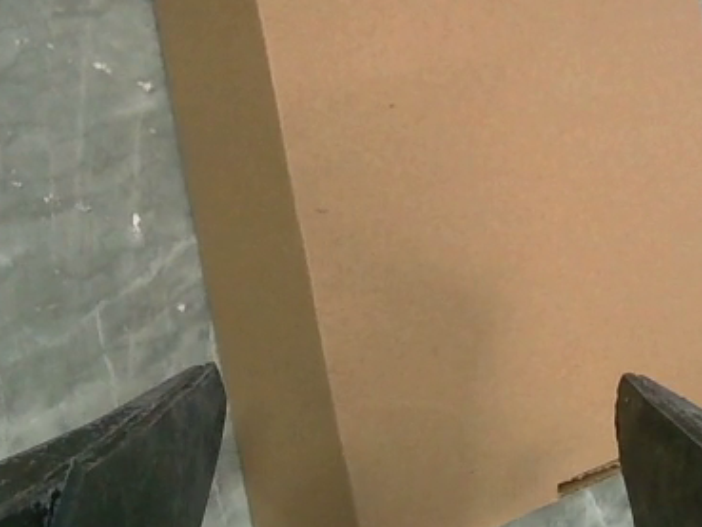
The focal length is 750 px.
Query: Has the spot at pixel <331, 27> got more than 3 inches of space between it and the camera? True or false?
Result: True.
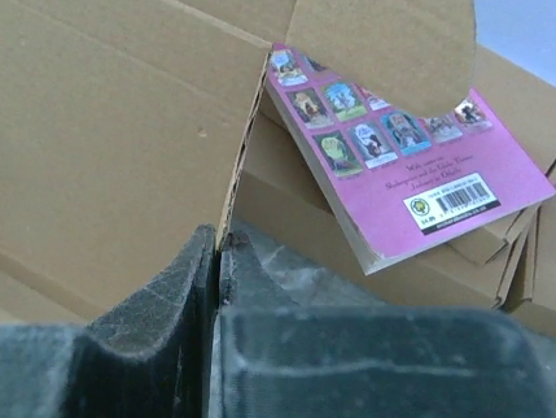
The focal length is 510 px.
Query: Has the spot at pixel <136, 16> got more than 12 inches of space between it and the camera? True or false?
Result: False.
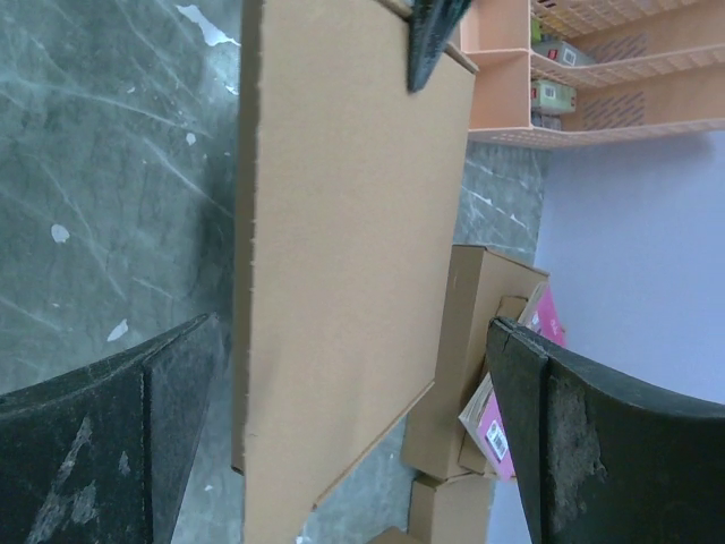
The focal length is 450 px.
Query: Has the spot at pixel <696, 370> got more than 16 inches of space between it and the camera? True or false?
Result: True.
